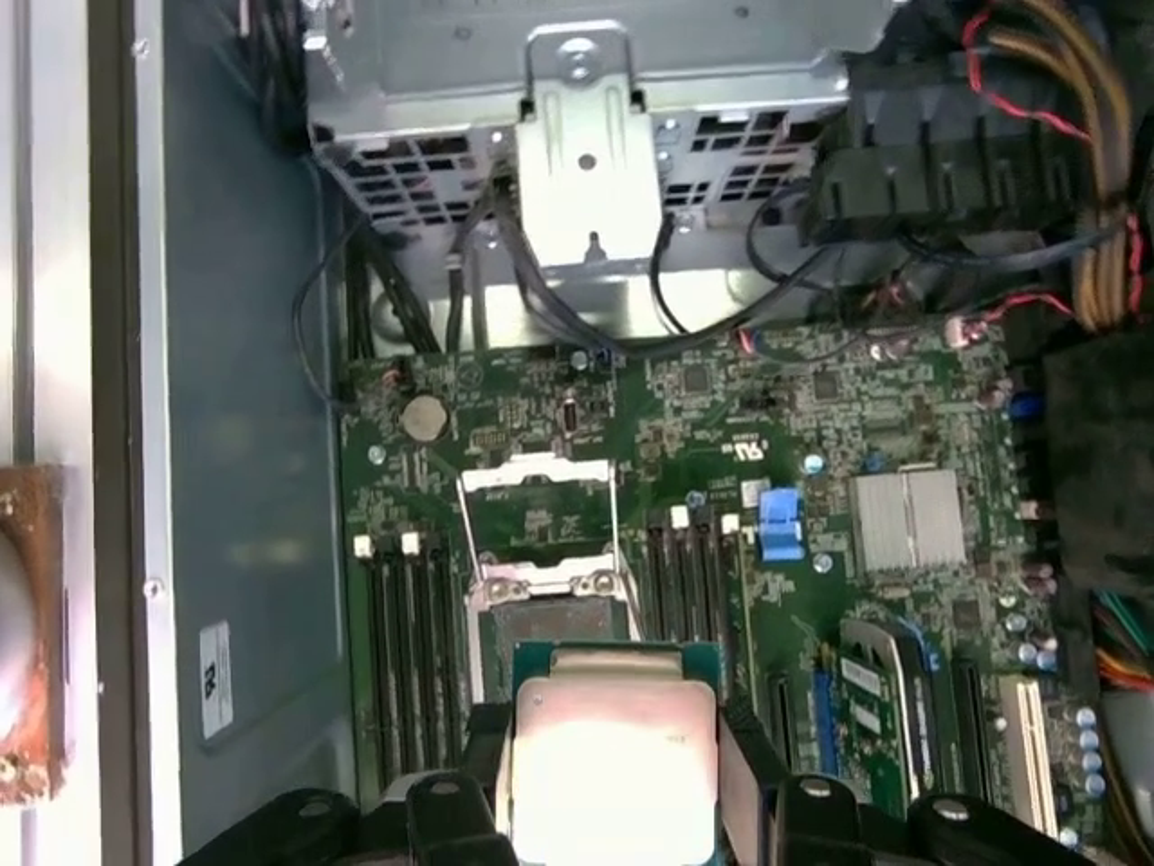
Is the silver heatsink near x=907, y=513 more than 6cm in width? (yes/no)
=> no
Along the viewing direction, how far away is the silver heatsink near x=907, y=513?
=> 30.8cm
